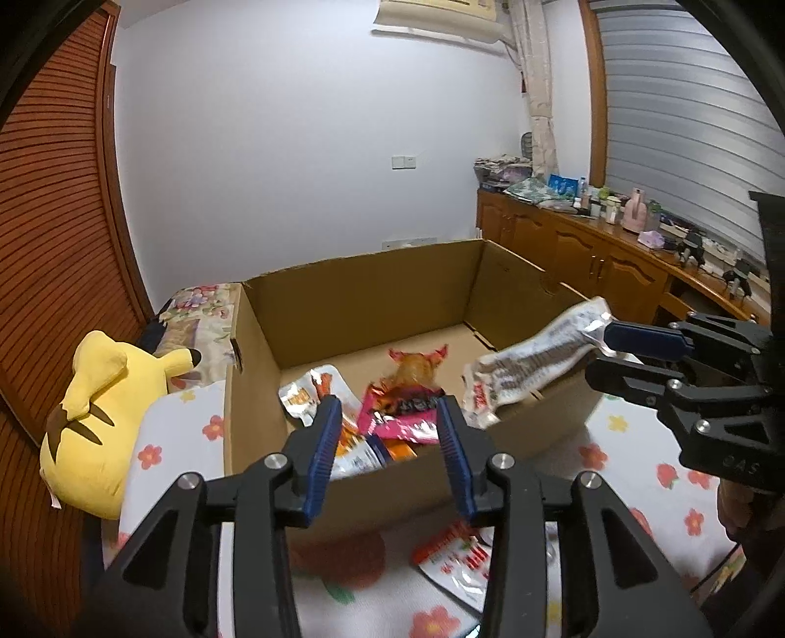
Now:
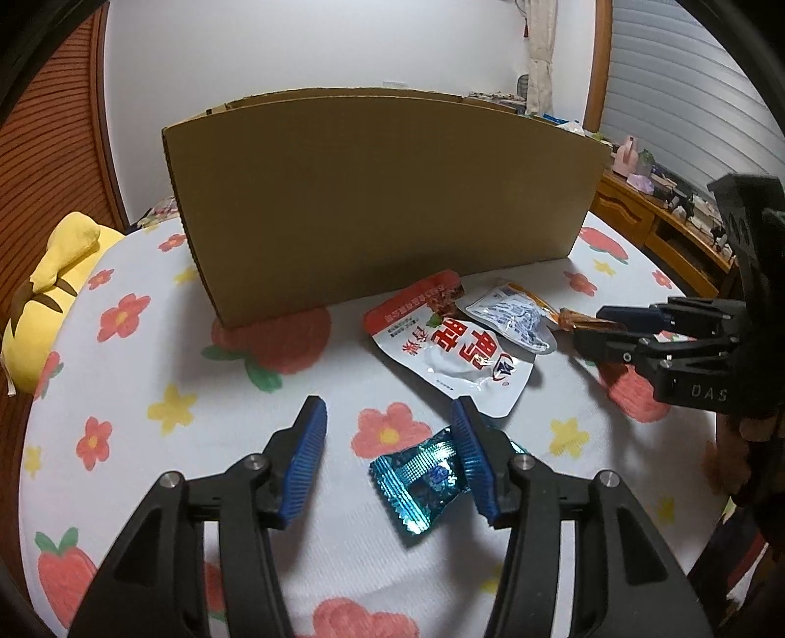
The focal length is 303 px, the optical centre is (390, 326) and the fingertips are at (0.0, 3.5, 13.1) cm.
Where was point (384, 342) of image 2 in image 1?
[427, 568]
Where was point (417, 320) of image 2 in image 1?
[451, 548]
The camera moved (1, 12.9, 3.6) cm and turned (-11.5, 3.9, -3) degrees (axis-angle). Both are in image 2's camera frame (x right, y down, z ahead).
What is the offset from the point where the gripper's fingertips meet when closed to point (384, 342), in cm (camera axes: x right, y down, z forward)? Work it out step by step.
Match in image 1: (427, 568)
Lens distortion: too large to triangulate
Depth by eye ≈ 15.9 cm
Right of the camera = (x - centre x) × depth / focal length = (384 - 390) × 15.9 / 303 = -0.3 cm
Down from the camera = (y - centre y) × depth / focal length = (342 - 326) × 15.9 / 303 = 0.8 cm
From the fingertips = (right, down, depth) - fingertips = (-0.3, 0.8, 15.9) - (0.0, 3.5, 13.1) = (-0.3, -2.7, 2.8) cm
Is that point where the fingertips would close? no
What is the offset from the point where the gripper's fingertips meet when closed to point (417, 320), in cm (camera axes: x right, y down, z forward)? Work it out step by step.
Match in image 1: (451, 548)
Lens distortion: too large to triangulate
Depth by eye ≈ 16.5 cm
Right of the camera = (x - centre x) × depth / focal length = (417 - 390) × 16.5 / 303 = 1.5 cm
Down from the camera = (y - centre y) × depth / focal length = (320 - 326) × 16.5 / 303 = -0.3 cm
From the fingertips = (right, down, depth) - fingertips = (1.5, -0.3, 16.5) - (0.0, 3.5, 13.1) = (1.5, -3.8, 3.4) cm
Is that point where the fingertips would close? no
